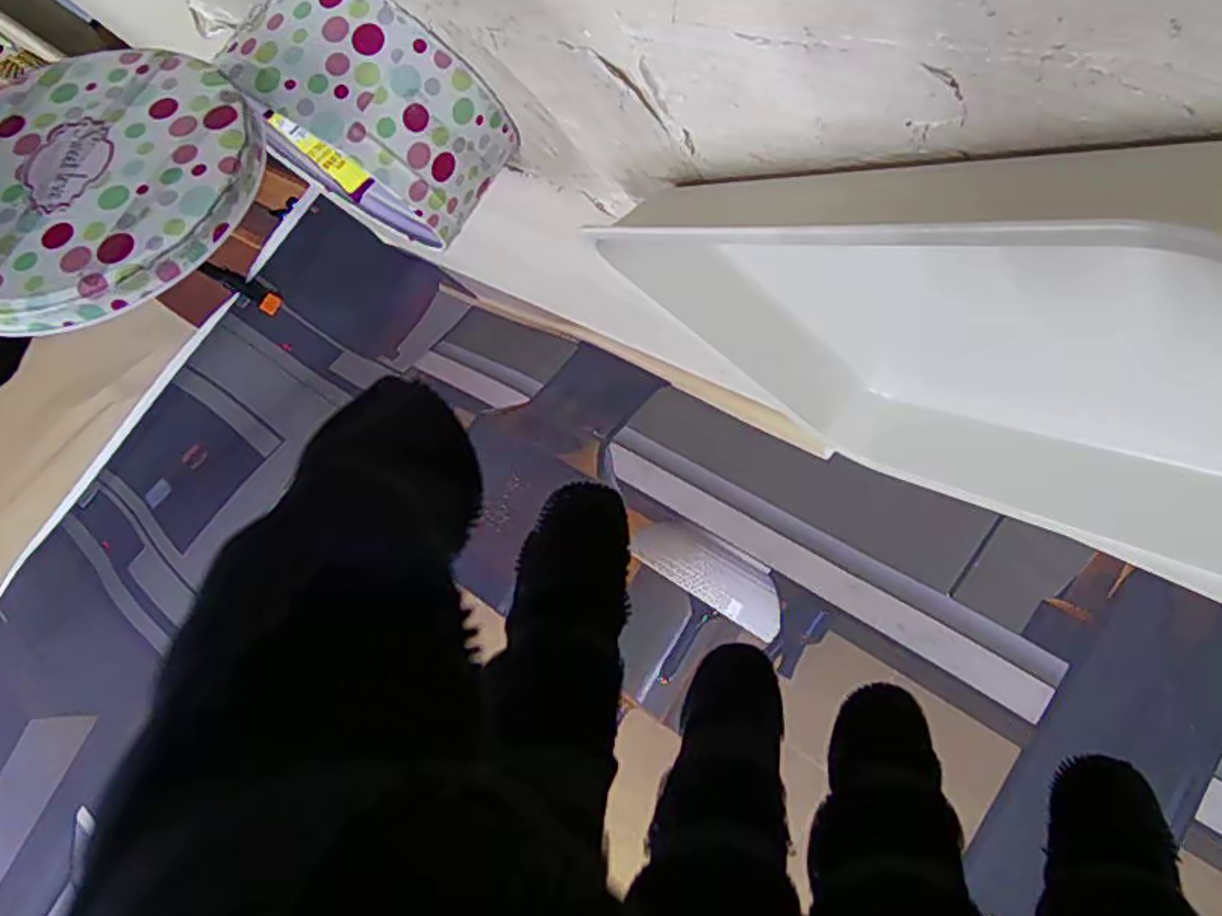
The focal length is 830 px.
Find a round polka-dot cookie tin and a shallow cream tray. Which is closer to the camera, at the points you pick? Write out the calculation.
Round polka-dot cookie tin: at (373, 93), depth ≈ 36.2 cm
Shallow cream tray: at (1091, 361), depth ≈ 29.9 cm
Compare the depths: 29.9 < 36.2
Closer: shallow cream tray
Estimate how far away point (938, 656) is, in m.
0.53
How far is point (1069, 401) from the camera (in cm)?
34.1
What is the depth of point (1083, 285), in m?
0.26
